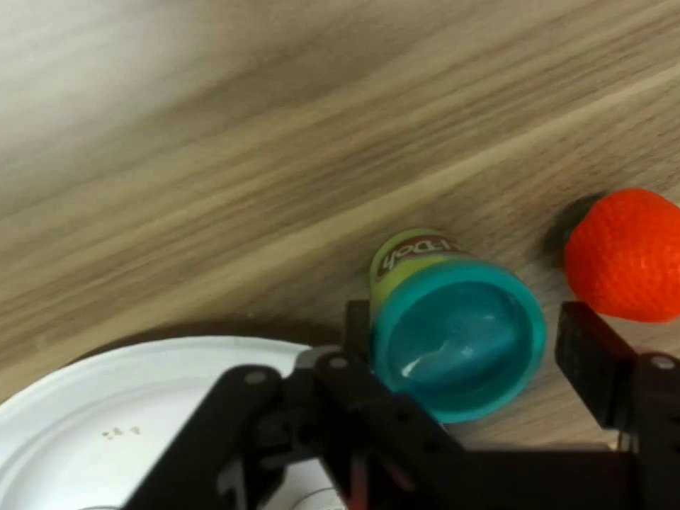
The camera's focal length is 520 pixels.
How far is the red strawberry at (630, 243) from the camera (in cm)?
17.5
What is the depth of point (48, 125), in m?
0.160
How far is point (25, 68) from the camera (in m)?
0.153
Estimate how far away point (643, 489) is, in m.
0.075
